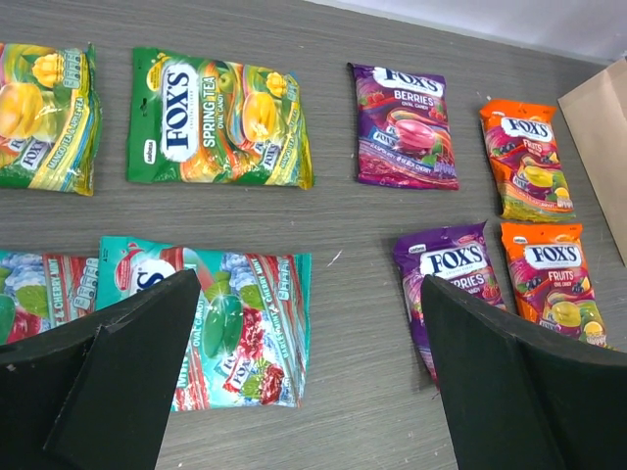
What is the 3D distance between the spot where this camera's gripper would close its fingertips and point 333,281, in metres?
0.24

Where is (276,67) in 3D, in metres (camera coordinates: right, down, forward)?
(-0.042, -0.191, 0.432)

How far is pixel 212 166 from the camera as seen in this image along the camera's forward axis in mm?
350

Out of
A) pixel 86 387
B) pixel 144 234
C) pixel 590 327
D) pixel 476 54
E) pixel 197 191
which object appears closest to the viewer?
pixel 86 387

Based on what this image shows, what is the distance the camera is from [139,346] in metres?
0.10

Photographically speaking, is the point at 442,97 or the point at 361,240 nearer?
the point at 361,240

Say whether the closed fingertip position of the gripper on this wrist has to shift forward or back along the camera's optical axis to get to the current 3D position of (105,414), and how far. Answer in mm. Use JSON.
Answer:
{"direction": "back", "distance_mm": 65}

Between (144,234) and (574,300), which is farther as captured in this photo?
(574,300)

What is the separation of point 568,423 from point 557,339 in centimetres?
2.3

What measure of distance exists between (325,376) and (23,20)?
426mm

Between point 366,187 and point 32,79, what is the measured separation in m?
0.32

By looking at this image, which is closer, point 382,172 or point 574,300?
point 382,172

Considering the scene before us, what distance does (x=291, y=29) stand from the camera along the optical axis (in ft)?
1.49

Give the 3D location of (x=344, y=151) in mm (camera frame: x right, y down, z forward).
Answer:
(34, -96, 433)

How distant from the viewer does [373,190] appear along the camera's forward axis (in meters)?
0.43

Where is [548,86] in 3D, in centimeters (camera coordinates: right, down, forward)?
(37.8, -24.2, 61.3)

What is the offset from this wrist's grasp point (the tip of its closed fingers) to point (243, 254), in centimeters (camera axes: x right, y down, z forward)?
(-6.0, -0.2, 19.3)

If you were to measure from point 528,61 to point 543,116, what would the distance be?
4.94 inches

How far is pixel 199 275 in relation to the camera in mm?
315

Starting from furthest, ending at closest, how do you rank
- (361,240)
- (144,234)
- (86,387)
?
(361,240) > (144,234) > (86,387)

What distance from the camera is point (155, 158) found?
0.34 m

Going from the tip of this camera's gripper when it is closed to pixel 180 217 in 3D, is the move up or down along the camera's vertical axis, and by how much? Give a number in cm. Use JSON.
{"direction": "up", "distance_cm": 3.4}

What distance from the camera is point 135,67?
0.36m

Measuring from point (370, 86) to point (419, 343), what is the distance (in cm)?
29.0

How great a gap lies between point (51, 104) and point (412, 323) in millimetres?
382

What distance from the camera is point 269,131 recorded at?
1.215ft

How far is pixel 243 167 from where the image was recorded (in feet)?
1.18
